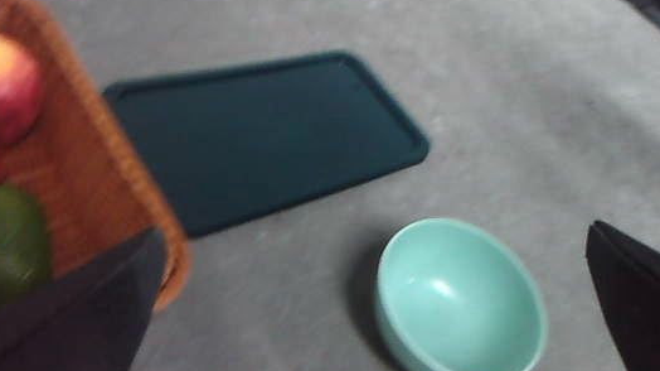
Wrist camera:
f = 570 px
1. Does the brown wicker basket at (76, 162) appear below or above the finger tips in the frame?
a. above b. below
a
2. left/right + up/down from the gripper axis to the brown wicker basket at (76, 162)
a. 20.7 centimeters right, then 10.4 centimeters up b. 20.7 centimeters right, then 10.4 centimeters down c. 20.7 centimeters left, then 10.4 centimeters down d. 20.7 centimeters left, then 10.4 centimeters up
c
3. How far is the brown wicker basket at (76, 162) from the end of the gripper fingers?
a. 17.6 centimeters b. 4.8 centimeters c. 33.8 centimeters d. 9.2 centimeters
c
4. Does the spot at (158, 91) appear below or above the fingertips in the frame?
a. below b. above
b
